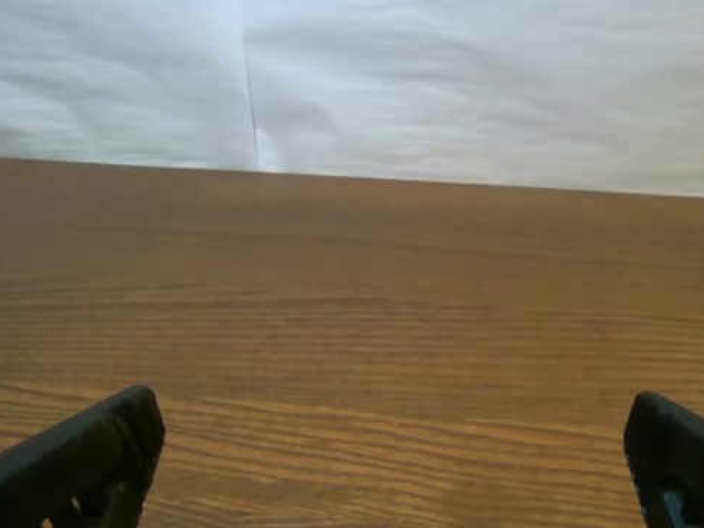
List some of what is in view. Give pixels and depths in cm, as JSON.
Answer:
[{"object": "pale wall", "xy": [514, 88], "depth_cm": 55.3}]

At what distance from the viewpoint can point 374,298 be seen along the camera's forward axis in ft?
1.376

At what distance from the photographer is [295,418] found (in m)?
0.311

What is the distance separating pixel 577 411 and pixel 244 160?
0.515 metres

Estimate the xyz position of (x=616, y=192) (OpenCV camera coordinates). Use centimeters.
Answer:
(34.6, -9.3, 59.9)

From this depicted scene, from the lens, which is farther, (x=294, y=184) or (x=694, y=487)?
(x=294, y=184)

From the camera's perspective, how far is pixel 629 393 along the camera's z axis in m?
0.316

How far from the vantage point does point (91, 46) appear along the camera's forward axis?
0.609 meters

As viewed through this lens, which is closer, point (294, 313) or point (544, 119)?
point (294, 313)

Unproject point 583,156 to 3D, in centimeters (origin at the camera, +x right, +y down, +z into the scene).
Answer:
(29.1, -13.6, 58.2)

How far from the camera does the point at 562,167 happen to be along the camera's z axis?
0.594 metres

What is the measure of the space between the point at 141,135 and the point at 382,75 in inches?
13.07

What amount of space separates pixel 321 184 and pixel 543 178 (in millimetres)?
287

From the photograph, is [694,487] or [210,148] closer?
[694,487]

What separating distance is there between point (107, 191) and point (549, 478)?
58.1 cm

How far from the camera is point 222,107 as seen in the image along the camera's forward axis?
2.045 feet

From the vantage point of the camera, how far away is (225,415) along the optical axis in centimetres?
31.5

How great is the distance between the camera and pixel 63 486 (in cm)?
7.5
